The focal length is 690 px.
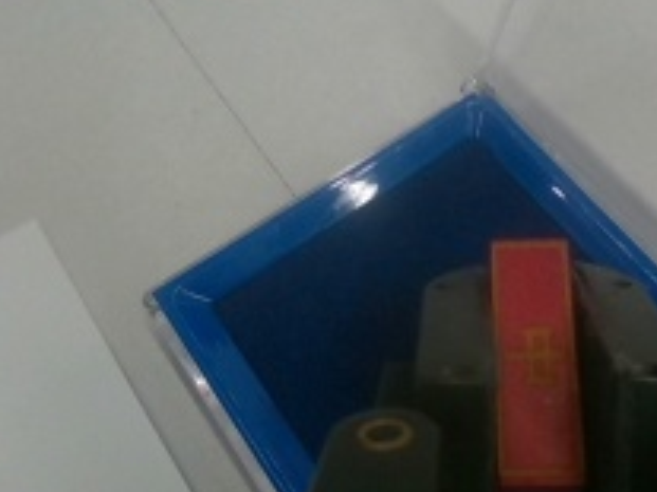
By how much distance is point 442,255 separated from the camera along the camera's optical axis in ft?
0.451

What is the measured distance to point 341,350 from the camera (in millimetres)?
132

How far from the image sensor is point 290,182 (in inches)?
6.72

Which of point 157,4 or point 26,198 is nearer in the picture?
point 26,198

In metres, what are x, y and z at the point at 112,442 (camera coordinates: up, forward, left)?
(-0.040, 0.148, 0.043)

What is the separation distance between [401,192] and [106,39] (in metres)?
0.103

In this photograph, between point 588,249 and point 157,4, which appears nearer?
point 588,249

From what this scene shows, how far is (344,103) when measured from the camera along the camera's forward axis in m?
0.179

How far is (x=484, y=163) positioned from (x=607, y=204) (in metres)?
0.033

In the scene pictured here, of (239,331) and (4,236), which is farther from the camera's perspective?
(4,236)

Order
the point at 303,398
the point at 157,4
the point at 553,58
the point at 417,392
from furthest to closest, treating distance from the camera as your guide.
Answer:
the point at 157,4 > the point at 553,58 > the point at 303,398 > the point at 417,392

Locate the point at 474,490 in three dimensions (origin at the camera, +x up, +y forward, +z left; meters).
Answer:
(-0.027, 0.074, -0.016)

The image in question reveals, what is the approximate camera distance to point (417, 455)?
0.066 m

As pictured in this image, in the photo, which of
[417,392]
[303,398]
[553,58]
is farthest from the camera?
[553,58]

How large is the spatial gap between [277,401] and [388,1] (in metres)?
0.118

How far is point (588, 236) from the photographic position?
13.1cm

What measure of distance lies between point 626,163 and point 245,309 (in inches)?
3.70

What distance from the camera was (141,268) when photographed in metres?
0.167

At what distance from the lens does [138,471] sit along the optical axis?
14.4cm

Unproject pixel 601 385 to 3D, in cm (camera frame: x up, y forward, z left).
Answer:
(-1.6, 7.5, -3.1)

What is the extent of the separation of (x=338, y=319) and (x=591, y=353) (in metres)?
0.063

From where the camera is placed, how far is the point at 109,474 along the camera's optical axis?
144mm

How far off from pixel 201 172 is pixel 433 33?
70 mm
